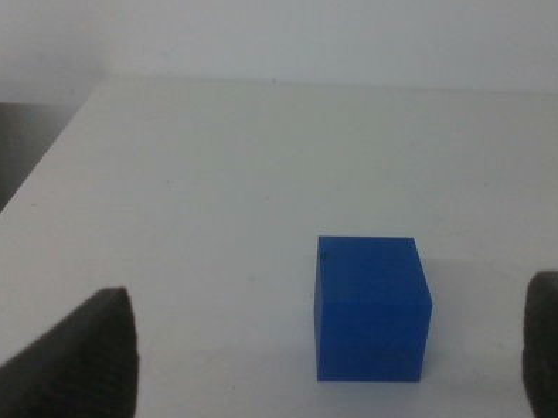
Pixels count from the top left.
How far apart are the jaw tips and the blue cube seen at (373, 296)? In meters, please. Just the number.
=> 0.17
